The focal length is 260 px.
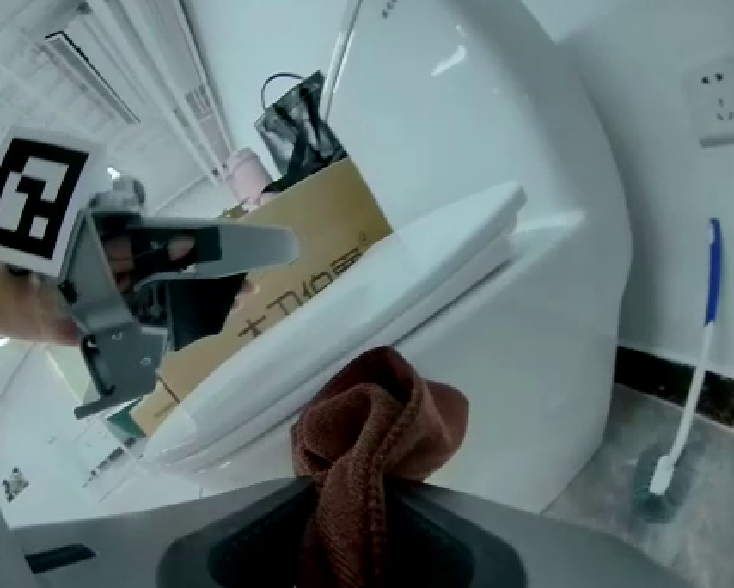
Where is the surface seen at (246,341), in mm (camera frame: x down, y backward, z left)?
(100, -541, 271)

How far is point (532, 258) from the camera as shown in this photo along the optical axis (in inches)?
6.83

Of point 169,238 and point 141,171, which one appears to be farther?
point 141,171

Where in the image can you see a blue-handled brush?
[693, 380]

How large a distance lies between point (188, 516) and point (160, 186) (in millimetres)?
4452

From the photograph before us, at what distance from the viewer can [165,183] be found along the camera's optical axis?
3.08 metres

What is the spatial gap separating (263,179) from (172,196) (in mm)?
3959

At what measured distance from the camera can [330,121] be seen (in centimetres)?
45.7

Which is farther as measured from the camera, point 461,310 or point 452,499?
point 461,310

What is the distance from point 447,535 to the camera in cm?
5.1

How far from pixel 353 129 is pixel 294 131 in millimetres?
287

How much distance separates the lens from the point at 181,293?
164mm

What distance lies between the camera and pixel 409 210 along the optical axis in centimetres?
42.3

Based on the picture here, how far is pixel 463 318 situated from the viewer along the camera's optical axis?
15.3cm

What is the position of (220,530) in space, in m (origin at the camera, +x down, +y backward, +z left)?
(0.060, -0.044, 0.038)

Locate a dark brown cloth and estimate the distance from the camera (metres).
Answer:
(373, 435), 0.088 metres

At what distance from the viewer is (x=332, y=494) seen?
0.08 m

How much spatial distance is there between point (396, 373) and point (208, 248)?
0.12 metres

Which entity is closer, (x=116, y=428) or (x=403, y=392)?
(x=403, y=392)
